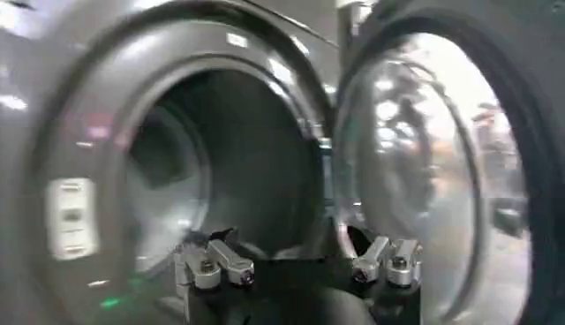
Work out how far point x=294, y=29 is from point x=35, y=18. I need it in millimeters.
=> 415
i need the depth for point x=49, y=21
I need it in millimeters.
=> 314
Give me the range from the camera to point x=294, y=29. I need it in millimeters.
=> 585
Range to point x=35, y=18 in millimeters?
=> 309
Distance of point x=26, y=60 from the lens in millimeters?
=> 305
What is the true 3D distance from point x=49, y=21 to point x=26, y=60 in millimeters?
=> 49
